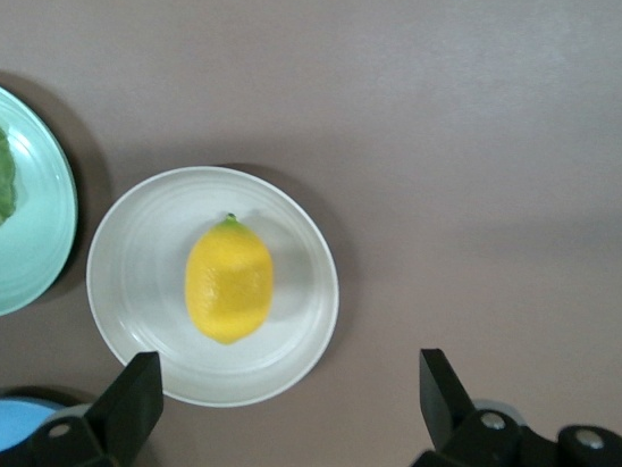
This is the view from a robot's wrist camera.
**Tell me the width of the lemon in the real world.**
approx. 2.8 in

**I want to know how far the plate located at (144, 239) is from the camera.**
approx. 14.0 in

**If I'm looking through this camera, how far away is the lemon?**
approx. 11.7 in

